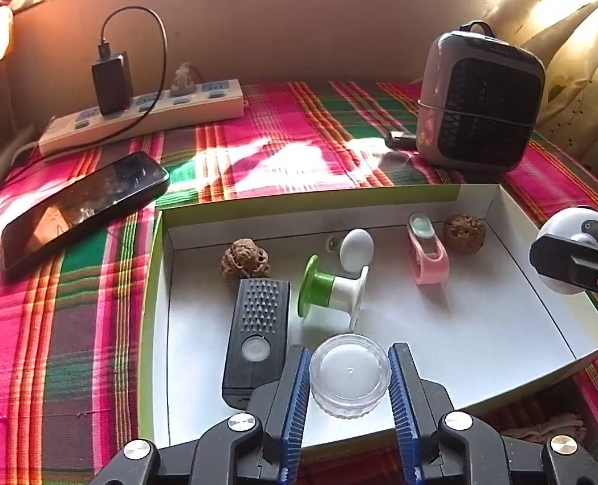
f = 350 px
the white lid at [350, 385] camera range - 104 millimeters
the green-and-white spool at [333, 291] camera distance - 175 millimeters
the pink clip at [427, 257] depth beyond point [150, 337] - 47 millimeters
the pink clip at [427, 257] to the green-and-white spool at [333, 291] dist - 64 millimeters
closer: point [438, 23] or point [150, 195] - point [150, 195]
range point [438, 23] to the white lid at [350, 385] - 584 millimeters
